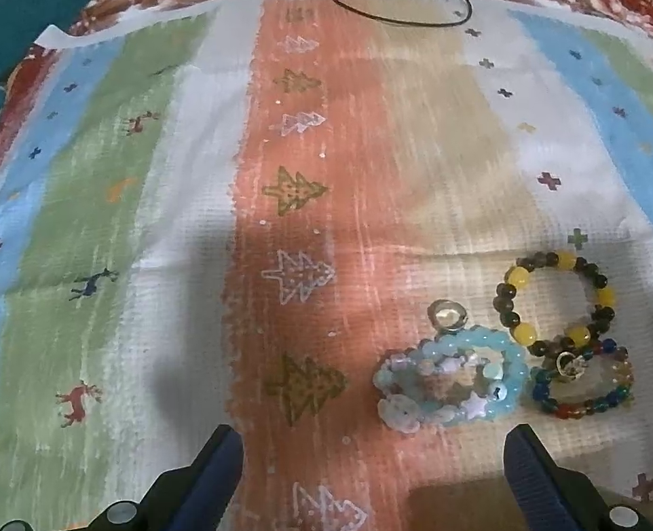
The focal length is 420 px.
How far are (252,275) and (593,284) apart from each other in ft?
0.710

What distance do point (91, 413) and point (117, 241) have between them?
116 millimetres

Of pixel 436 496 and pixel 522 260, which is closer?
pixel 436 496

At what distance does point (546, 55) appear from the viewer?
15.27 inches

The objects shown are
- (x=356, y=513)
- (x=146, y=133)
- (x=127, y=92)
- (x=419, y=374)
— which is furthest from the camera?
(x=127, y=92)

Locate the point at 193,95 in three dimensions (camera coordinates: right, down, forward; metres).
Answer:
(-0.122, -0.155, 0.342)

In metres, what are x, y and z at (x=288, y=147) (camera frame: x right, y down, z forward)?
(-0.028, -0.086, 0.297)

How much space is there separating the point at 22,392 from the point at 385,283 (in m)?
0.242

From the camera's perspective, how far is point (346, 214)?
265mm

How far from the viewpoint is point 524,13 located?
0.452m

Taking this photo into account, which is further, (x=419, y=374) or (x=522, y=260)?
(x=522, y=260)

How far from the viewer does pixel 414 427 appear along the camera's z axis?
190mm

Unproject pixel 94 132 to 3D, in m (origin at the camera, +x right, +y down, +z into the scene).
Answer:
(-0.216, -0.129, 0.332)

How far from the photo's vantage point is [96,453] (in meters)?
0.187

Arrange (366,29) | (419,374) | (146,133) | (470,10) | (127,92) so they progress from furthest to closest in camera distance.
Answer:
(470,10) > (366,29) > (127,92) > (146,133) > (419,374)

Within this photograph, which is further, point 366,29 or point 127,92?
point 366,29

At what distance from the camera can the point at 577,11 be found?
0.484 metres

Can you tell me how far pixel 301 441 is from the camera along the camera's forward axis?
0.616 ft

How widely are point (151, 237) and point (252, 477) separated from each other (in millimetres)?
164

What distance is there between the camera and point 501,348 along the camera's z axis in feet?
0.707

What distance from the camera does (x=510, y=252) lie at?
0.812ft

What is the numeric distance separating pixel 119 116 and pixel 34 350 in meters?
0.224

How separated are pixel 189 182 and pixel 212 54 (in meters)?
0.186
